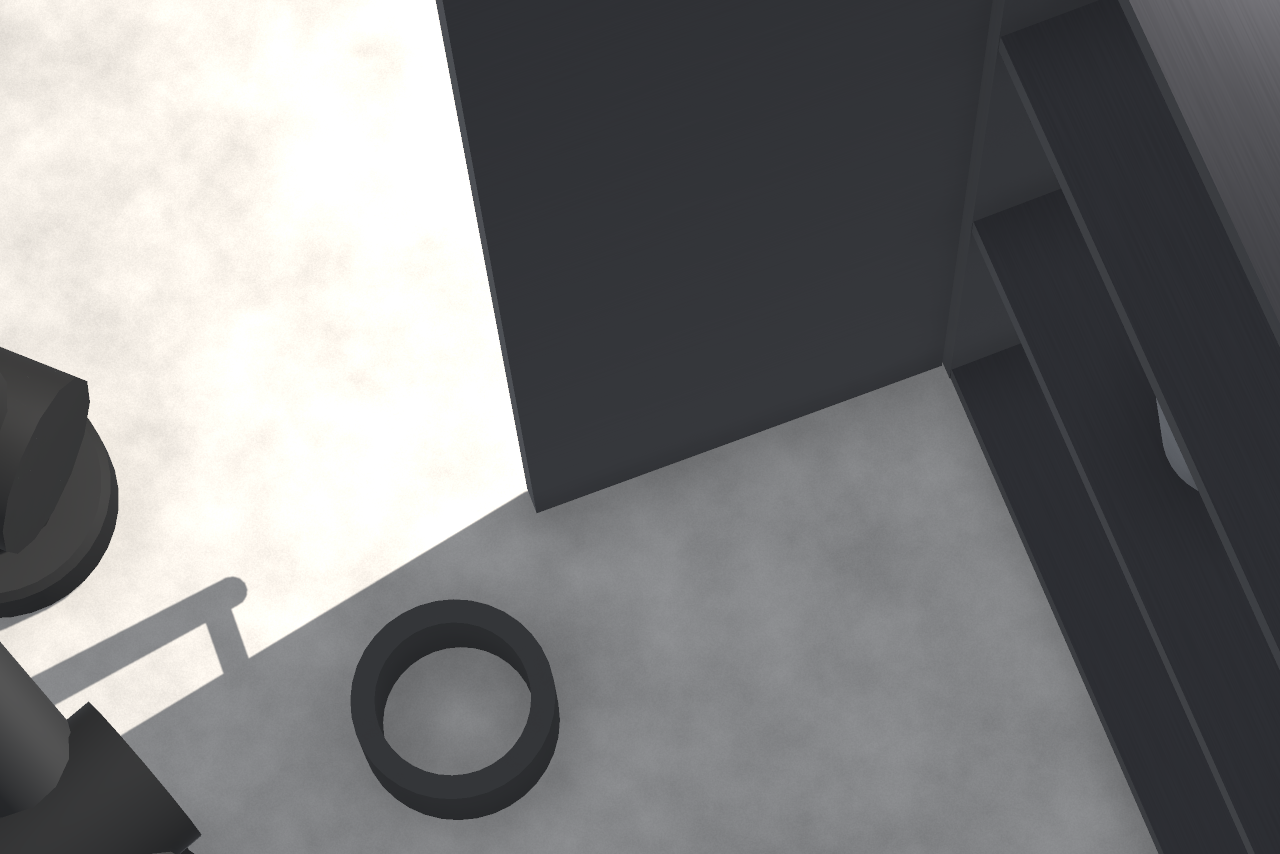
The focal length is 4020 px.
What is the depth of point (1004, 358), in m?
2.025
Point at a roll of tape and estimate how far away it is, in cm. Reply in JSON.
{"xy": [424, 640], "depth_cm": 197.4}
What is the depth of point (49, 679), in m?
2.002
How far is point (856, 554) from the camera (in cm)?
201.0
